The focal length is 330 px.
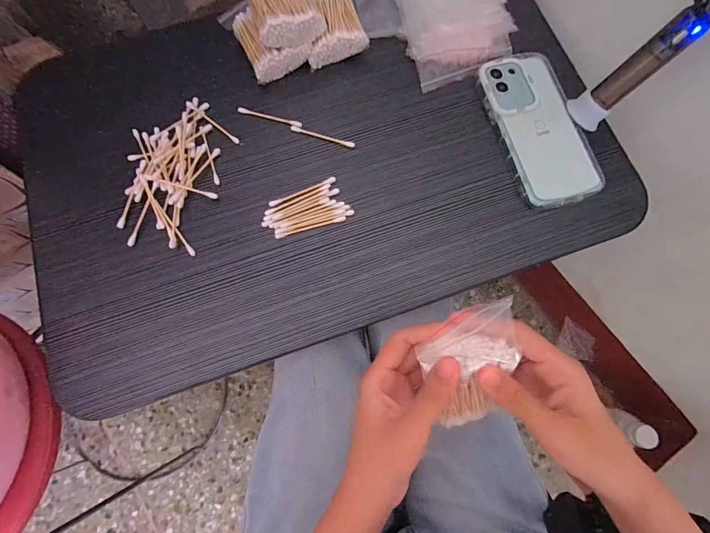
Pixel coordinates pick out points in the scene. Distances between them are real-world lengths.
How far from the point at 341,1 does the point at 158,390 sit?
1.377ft

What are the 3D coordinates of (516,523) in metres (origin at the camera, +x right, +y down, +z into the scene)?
(0.150, 0.238, 0.308)

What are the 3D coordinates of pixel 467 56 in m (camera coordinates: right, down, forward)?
(0.119, -0.221, 0.350)

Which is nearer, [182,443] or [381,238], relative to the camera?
[381,238]

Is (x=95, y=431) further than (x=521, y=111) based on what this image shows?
Yes

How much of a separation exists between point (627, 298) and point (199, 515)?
92.0cm

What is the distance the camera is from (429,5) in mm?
351

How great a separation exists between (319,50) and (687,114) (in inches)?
15.65

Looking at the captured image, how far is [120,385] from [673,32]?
1.785 ft

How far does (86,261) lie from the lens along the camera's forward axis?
31.8cm

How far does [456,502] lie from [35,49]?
73.8cm

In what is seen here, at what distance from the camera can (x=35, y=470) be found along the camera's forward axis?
1.094 feet

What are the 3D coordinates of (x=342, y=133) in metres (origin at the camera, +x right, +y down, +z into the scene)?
(-0.013, -0.138, 0.345)

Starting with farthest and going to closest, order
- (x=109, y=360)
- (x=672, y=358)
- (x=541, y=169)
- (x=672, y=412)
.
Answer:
(x=672, y=412) > (x=672, y=358) > (x=541, y=169) > (x=109, y=360)

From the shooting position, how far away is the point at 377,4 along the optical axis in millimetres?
374

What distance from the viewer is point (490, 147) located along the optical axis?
342 mm

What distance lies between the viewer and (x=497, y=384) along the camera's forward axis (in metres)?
0.21

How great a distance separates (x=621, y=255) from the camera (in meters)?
0.51

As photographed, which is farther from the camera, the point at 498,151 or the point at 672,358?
the point at 672,358

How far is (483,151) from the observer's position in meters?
0.34

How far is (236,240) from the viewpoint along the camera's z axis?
0.32 metres

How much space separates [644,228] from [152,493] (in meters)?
1.01

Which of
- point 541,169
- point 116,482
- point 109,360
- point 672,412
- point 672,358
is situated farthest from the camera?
point 116,482
